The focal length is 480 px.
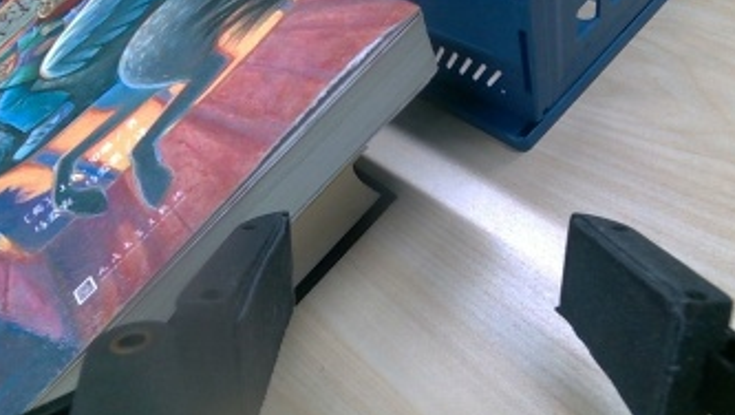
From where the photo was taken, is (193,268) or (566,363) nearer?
(193,268)

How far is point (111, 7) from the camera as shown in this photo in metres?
0.173

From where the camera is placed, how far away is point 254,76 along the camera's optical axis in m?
0.122

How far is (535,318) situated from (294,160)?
3.30 inches

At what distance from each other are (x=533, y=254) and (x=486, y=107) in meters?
0.060

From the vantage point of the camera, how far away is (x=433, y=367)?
0.465 feet

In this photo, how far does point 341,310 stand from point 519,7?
0.352 ft

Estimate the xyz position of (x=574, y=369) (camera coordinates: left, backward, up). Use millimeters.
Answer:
(-57, -128, -44)

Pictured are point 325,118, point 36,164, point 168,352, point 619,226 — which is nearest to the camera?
point 168,352

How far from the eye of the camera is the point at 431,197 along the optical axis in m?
0.172

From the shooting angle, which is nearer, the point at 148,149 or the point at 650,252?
the point at 650,252

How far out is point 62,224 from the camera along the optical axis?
121 mm

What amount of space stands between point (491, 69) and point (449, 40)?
0.061 feet

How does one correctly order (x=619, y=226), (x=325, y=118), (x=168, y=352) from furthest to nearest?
(x=325, y=118) > (x=619, y=226) > (x=168, y=352)

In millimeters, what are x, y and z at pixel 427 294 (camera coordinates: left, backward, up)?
(-19, -154, -28)

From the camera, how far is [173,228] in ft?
0.348

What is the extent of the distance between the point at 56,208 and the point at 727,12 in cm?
22.5

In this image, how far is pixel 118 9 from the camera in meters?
0.170

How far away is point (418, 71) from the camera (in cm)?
12.4

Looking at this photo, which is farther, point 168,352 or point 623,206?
point 623,206

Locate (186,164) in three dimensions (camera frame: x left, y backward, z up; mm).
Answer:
(43, -115, 10)

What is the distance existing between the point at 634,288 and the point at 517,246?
7.8 cm

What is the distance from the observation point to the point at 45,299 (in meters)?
0.109
